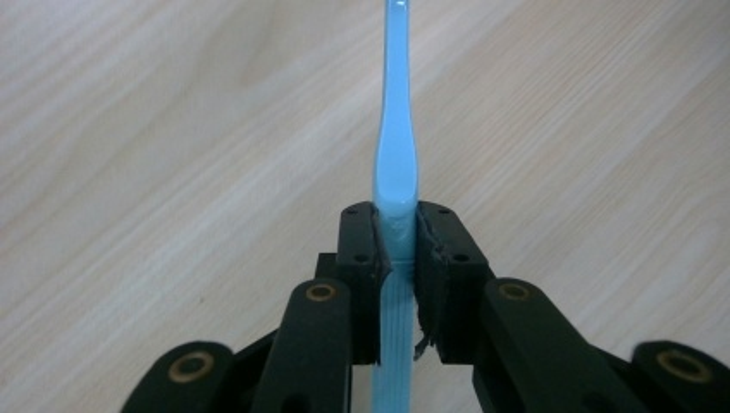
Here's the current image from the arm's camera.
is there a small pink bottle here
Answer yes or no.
no
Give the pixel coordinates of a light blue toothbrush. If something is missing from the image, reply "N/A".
column 395, row 155
